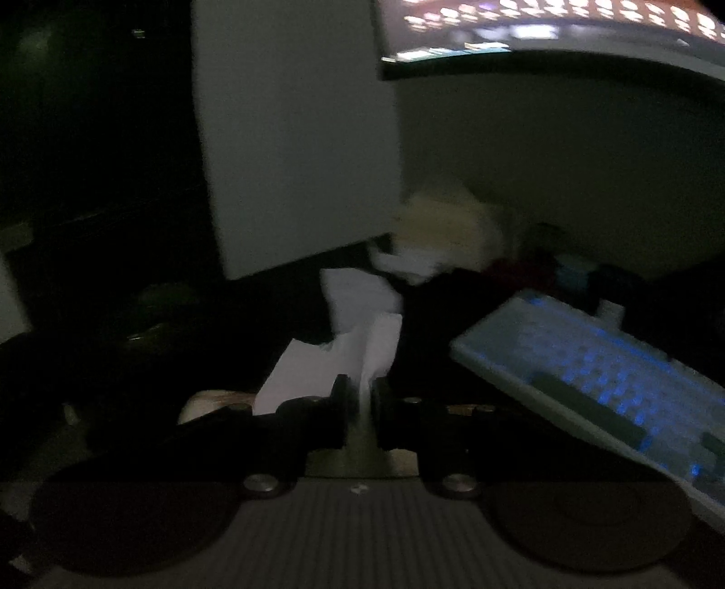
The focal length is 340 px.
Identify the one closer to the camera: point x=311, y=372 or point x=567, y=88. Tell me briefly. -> Going with point x=311, y=372.
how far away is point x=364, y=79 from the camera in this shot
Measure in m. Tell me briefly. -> I'd estimate 0.621 m.
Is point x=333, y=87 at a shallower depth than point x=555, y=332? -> No
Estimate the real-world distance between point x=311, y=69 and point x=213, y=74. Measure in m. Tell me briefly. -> The distance is about 0.361 m.
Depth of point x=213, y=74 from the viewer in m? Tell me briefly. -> It's 0.773 m away.
